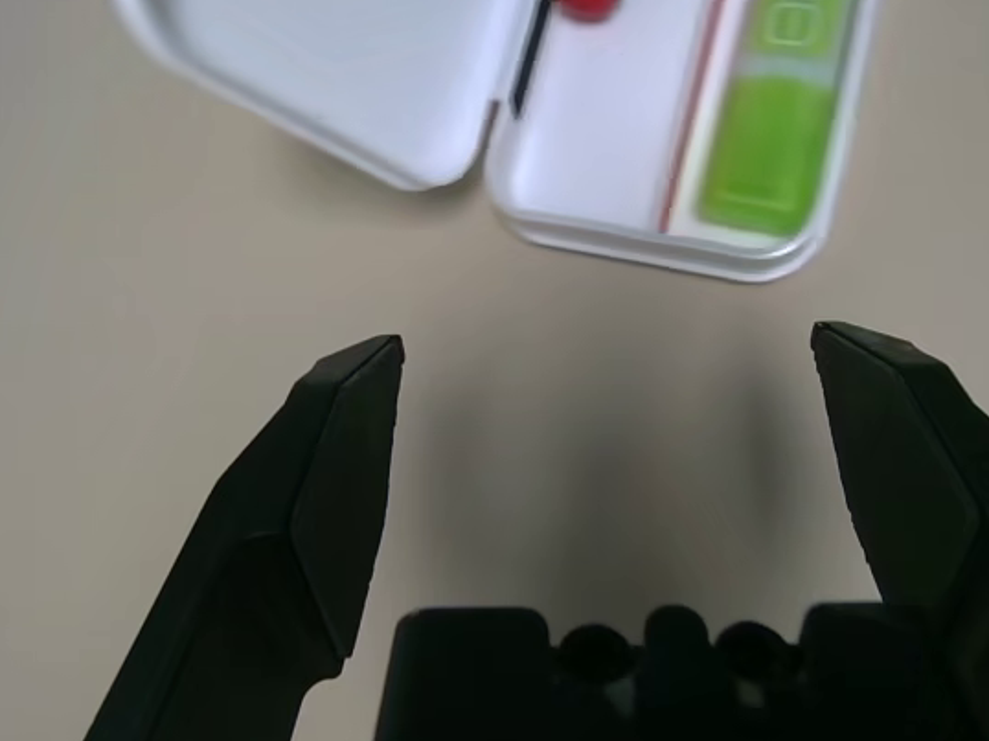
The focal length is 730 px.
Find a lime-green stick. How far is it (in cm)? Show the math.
Position in the image: (765, 164)
Edge pixels: (743, 40), (841, 65)
Apparent span = √((841 - 743)² + (65 - 40)²) = 101 px
True span ≈ 2.6 cm
Distance = focal length × true span / apparent span = 730 × 2.6 / 101 = 18.8 cm
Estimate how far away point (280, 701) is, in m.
0.082
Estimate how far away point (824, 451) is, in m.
0.164
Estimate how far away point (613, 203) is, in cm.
18.8
